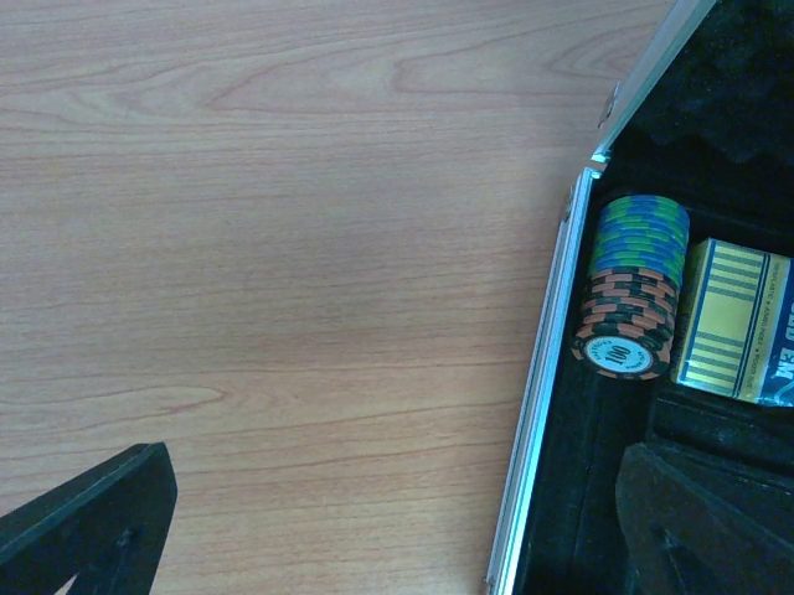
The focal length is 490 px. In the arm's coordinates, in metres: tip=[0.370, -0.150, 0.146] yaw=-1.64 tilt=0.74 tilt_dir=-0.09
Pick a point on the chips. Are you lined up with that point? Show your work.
Chips: pixel (633, 291)
Spot straight below the gripper: (391, 464)
Offset right in the image: about 0.099 m
Offset up in the image: about 0.068 m
Image right, in the arm's axes = (cos(yaw), sin(yaw)) = (cos(-1.64), sin(-1.64)) = (-0.069, -0.998)
Image up, in the arm's axes = (-sin(yaw), cos(yaw)) = (0.998, -0.069)
Move = offset right * image right + offset up * image up = 0.099 * (-0.069, -0.998) + 0.068 * (0.998, -0.069) = (0.061, -0.103) m
Goal = tip + move = (0.370, -0.150) + (0.061, -0.103) = (0.431, -0.253) m
Distance to move = sqrt(0.061^2 + (-0.103)^2) = 0.120 m
Lined up (within 0.02 m)? 0.120 >= 0.02, so no
